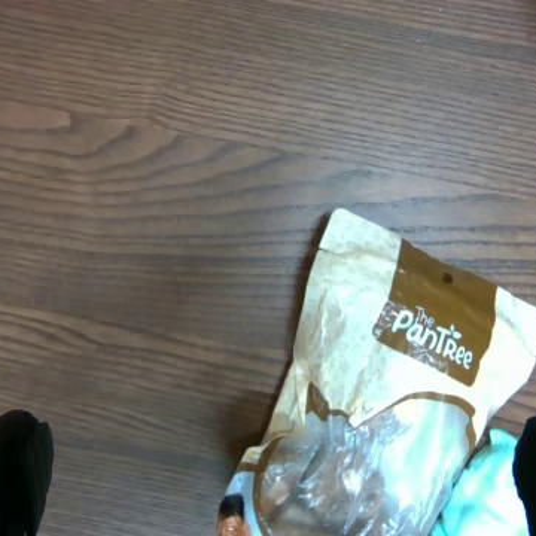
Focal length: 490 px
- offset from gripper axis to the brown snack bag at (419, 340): right by 3.1in, down by 3.0in
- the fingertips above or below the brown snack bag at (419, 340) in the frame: below
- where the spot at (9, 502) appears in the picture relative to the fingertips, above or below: below
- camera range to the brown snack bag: 10.2in
